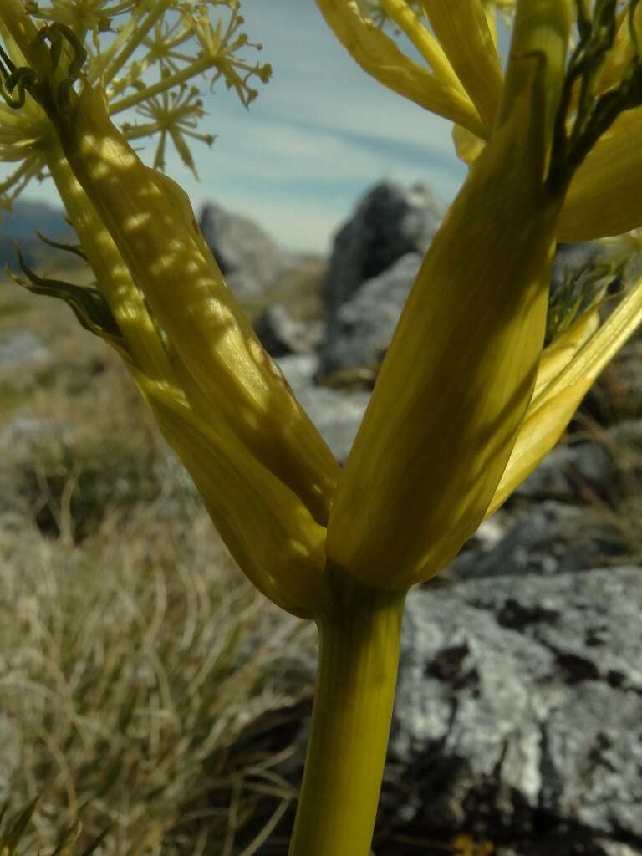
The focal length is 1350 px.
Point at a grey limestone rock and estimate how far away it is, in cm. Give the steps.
Location: (379, 241)
Edge pixels: (322, 362), (426, 185)
Apparent size = √((426 − 322)² + (362 − 185)²) = 205 px
Real size ≈ 65.0 cm
Depth = focal length × real size / apparent size = 1350 × 65.0 / 205 = 428.0 cm
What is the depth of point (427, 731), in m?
1.518
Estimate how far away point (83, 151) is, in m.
1.118
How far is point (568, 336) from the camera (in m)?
1.173
